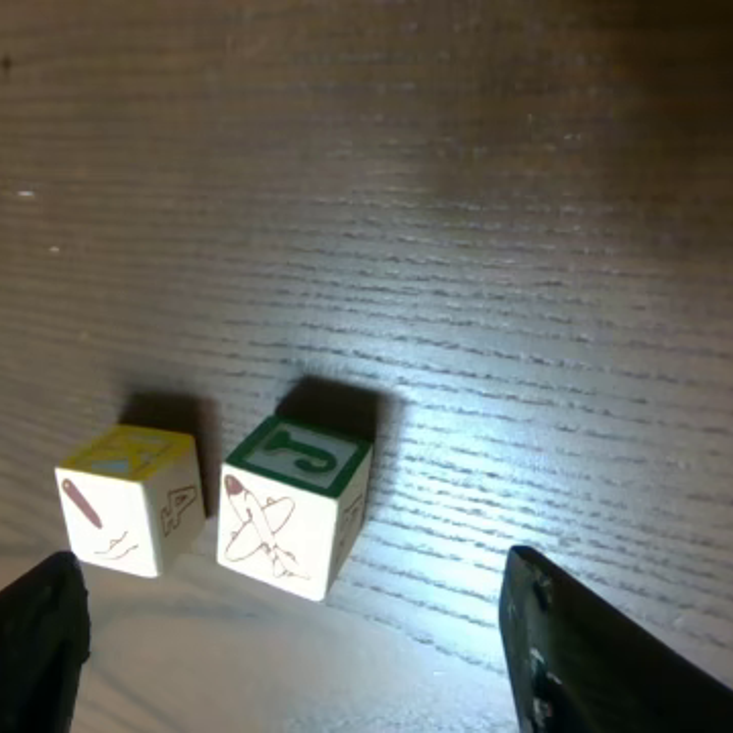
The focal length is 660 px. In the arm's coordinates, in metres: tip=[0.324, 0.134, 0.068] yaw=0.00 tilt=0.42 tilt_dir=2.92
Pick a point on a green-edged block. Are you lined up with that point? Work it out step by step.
Green-edged block: pixel (298, 455)
Where the gripper would land: (409, 407)
Error right in the picture ≈ -0.023 m
Error up in the picture ≈ -0.010 m
Picture right, in the arm's axes = (cos(yaw), sin(yaw)) = (cos(0.00), sin(0.00)) = (1.000, 0.000)
Picture up, in the arm's axes = (-sin(yaw), cos(yaw)) = (0.000, 1.000)
Move = error right * picture right + error up * picture up = -0.023 * (1.000, 0.000) + (-0.010) * (0.000, 1.000) = (-0.023, -0.010) m
Goal = tip + move = (0.324, 0.134) + (-0.023, -0.010) = (0.301, 0.124) m
Distance to move = sqrt((-0.023)^2 + (-0.010)^2) = 0.025 m
Lined up (within 0.02 m)? 0.025 >= 0.02, so no
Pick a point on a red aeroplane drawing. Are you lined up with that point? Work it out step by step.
Red aeroplane drawing: pixel (267, 516)
Where the gripper would land: (409, 407)
Error right in the picture ≈ -0.025 m
Error up in the picture ≈ -0.020 m
Picture right, in the arm's axes = (cos(yaw), sin(yaw)) = (cos(0.00), sin(0.00)) = (1.000, 0.000)
Picture up, in the arm's axes = (-sin(yaw), cos(yaw)) = (0.000, 1.000)
Move = error right * picture right + error up * picture up = -0.025 * (1.000, 0.000) + (-0.020) * (0.000, 1.000) = (-0.025, -0.020) m
Goal = tip + move = (0.324, 0.134) + (-0.025, -0.020) = (0.299, 0.114) m
Distance to move = sqrt((-0.025)^2 + (-0.020)^2) = 0.032 m
Lined up (within 0.02 m)? 0.032 >= 0.02, so no
